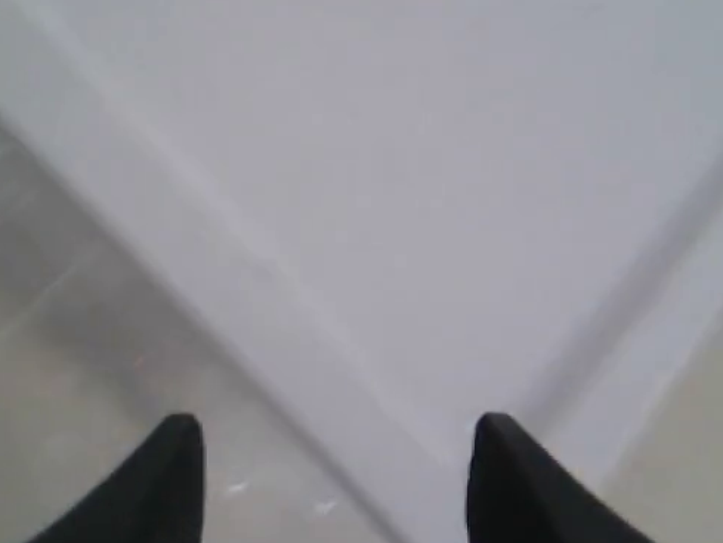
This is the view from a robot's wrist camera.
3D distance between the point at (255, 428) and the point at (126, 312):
3.6 inches.
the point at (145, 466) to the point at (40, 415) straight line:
10.1 inches.
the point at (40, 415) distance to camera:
12.7 inches.
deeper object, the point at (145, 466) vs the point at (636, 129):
The point at (636, 129).
